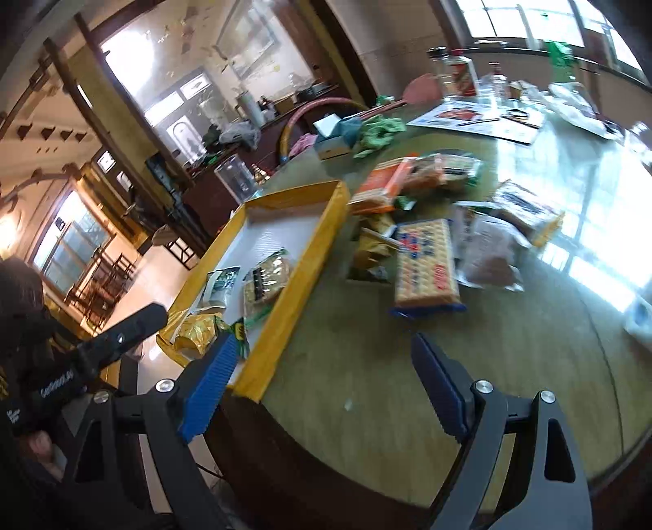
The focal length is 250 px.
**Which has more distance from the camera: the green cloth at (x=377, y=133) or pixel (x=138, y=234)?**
Pixel (x=138, y=234).

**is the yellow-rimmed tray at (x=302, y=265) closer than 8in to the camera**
Nope.

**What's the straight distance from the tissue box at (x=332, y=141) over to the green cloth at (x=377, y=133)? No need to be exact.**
4in.

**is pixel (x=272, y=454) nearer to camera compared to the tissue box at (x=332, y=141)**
Yep.

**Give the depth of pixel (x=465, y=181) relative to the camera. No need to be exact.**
11in.

